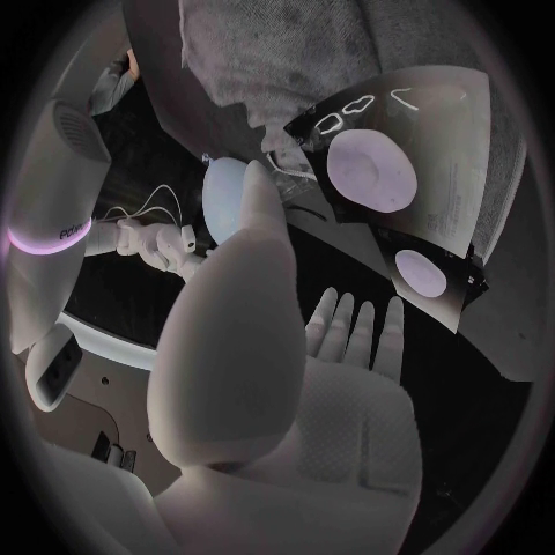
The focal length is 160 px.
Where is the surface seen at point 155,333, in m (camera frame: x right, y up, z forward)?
(-1.334, -0.470, 1.335)

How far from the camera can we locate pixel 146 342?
130.7 cm

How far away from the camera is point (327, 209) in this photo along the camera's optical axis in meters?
0.285

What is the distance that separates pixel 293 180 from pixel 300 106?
0.119 metres

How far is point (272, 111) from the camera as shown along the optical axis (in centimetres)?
13.8

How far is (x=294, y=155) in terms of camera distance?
18.8cm

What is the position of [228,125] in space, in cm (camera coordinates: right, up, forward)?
(-9.7, 23.3, 23.4)

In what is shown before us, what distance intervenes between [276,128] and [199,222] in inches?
46.62

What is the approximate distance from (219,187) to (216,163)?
0.051 meters

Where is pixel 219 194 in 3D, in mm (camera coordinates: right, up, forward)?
(-130, 145, 304)

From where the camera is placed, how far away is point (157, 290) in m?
1.196

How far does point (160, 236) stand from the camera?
0.412 m

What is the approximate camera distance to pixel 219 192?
30.3cm

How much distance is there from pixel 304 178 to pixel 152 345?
1995 millimetres

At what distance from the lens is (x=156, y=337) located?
53.35 inches

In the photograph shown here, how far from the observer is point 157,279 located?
1160mm

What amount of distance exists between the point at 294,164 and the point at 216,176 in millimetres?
191

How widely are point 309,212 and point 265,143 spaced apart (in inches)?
7.67
